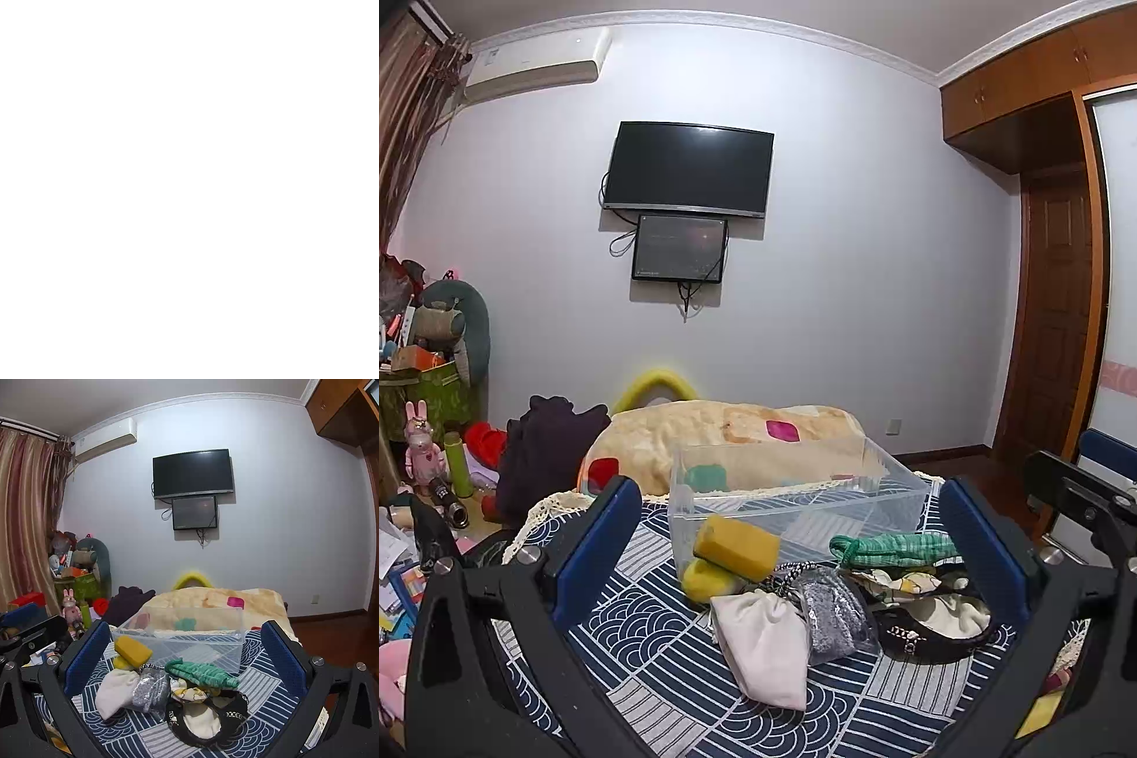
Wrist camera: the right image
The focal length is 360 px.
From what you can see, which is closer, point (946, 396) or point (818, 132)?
point (818, 132)

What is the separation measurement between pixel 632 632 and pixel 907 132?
231.9 centimetres

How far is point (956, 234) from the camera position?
5.840 ft

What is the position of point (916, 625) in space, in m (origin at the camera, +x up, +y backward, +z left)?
(-0.184, -0.200, -0.112)

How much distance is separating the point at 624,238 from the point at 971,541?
5.448 feet

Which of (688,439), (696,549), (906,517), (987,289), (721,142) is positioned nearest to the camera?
(696,549)

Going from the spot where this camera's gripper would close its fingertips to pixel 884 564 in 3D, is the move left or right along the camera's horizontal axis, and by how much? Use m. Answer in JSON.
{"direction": "right", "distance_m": 0.087}

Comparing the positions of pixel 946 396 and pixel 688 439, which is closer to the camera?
pixel 688 439

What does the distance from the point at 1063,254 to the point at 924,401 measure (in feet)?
4.31

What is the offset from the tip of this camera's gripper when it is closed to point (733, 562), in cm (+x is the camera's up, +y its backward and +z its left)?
(-10.9, -12.3, 3.3)

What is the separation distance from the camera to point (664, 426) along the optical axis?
0.83 meters

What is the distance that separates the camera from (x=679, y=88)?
4.276 feet

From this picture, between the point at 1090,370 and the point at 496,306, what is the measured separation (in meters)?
2.56

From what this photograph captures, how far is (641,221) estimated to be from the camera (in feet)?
4.52

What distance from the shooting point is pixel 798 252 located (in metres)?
1.63

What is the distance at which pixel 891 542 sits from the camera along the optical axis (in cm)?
26.1

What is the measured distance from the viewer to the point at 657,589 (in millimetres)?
277

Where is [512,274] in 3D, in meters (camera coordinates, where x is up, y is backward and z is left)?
(0.483, -1.350, 1.173)

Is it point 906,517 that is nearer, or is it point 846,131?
point 906,517

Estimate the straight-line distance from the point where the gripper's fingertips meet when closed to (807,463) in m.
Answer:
0.35

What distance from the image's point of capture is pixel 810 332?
1730 millimetres

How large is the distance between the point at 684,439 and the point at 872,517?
0.55m

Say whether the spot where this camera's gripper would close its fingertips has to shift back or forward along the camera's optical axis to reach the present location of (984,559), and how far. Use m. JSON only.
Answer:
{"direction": "back", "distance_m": 0.058}

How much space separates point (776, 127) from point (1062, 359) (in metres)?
2.04

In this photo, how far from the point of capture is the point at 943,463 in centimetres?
205.8

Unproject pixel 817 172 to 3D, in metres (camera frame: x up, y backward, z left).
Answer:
(1.026, -1.545, -0.273)

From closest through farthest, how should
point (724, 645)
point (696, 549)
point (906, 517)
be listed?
point (724, 645)
point (696, 549)
point (906, 517)
